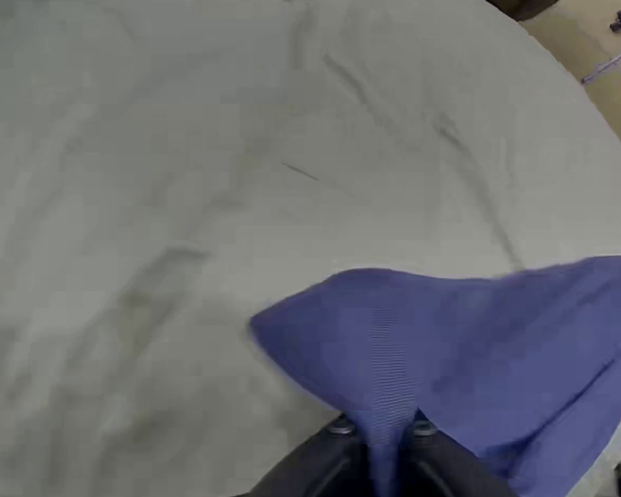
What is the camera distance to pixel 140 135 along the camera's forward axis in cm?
14.7

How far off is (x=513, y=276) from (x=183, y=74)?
25.7 cm

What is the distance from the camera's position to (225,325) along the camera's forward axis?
0.409 feet

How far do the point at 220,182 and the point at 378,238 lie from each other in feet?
0.29

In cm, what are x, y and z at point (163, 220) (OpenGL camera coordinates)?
(-7.0, 1.4, -13.5)

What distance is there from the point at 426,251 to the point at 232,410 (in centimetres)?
13.2

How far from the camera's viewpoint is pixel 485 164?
8.83 inches

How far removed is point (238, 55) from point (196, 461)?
0.24 metres

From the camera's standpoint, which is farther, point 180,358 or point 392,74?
point 392,74

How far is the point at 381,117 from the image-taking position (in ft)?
0.67

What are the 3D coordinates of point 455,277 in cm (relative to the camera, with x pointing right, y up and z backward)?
(8.6, -1.7, -16.5)

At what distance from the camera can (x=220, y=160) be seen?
0.507ft

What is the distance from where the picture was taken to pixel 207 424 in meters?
0.11

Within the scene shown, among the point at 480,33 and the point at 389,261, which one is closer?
the point at 389,261

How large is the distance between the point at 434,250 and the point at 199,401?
148mm

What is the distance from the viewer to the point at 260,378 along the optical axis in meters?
0.12

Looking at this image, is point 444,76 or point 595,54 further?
point 595,54

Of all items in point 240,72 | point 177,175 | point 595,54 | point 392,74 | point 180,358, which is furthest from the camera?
point 595,54

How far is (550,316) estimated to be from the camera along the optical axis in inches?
5.89

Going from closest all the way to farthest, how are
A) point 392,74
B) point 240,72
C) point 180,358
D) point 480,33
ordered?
1. point 180,358
2. point 240,72
3. point 392,74
4. point 480,33

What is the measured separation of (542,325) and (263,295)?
6.52 inches

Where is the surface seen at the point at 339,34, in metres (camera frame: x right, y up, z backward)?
(0.014, 0.201, -0.242)

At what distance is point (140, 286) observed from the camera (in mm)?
121
